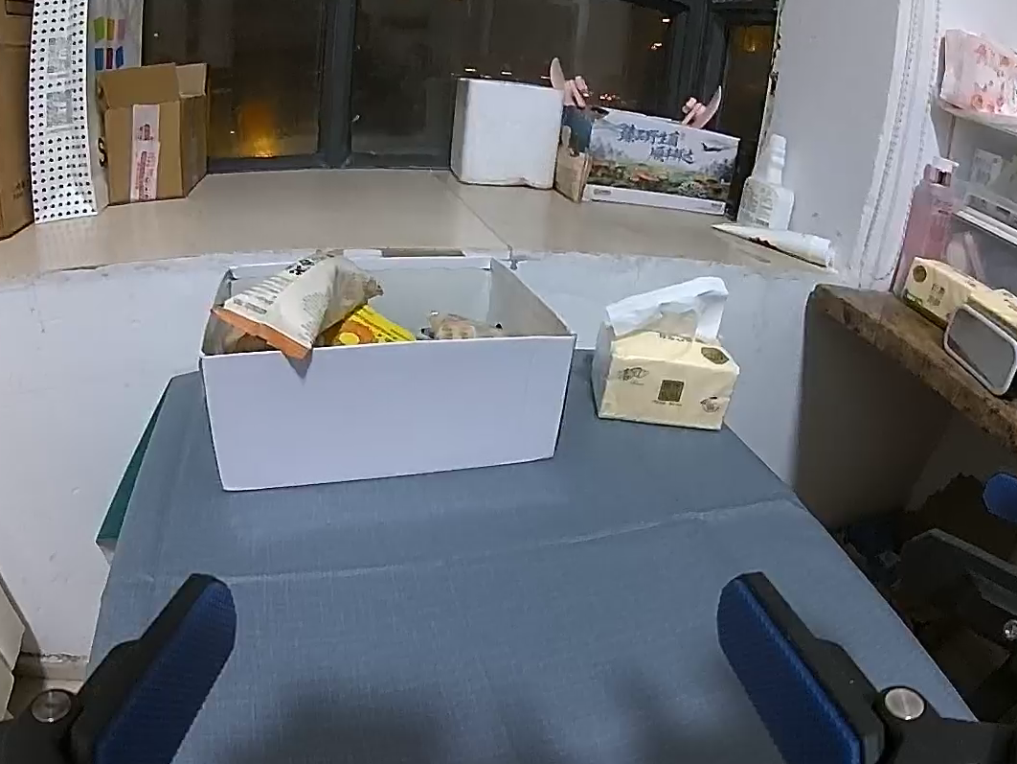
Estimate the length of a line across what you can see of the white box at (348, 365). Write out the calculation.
Actual span ≈ 28.0 cm
Opposite edges: (203, 379), (574, 345)
Apparent span = sqrt((574 - 203)^2 + (379 - 345)^2) = 373 px
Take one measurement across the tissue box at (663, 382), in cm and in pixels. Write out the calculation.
Actual span ≈ 8.9 cm
Opposite edges: (659, 423), (669, 333)
Apparent span = sqrt((669 - 659)^2 + (423 - 333)^2) = 91 px
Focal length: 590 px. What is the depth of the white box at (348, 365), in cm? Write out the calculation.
Distance = focal length * actual span / apparent span = 590 * 28.0 / 373 = 44.3 cm
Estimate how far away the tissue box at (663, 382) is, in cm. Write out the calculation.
Distance = focal length * actual span / apparent span = 590 * 8.9 / 91 = 57.7 cm
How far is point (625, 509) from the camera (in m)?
0.465
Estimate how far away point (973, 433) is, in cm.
99.5
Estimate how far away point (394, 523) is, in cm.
42.8
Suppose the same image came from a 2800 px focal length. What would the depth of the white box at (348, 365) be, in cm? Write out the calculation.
Distance = focal length * actual span / apparent span = 2800 * 28.0 / 373 = 210.2 cm
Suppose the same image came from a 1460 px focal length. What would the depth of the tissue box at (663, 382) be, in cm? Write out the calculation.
Distance = focal length * actual span / apparent span = 1460 * 8.9 / 91 = 142.8 cm
